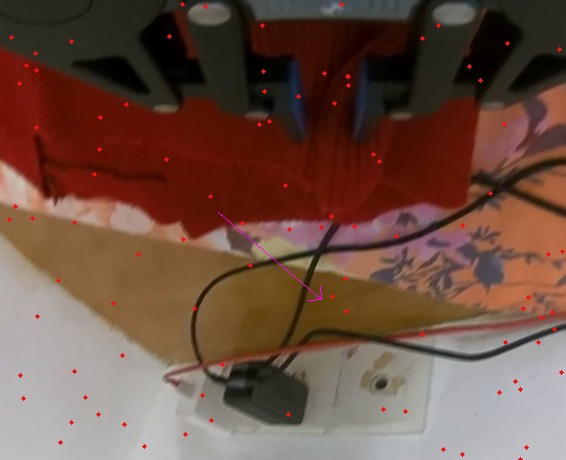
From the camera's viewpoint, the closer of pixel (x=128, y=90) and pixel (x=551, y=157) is pixel (x=128, y=90).
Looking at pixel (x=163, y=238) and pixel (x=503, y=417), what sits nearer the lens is pixel (x=503, y=417).
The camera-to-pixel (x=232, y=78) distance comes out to 85mm.
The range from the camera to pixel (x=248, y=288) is 373mm.
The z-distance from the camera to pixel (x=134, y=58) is 72mm.
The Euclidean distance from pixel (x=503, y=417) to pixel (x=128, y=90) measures 292mm.
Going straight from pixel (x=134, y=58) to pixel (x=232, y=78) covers 22mm.
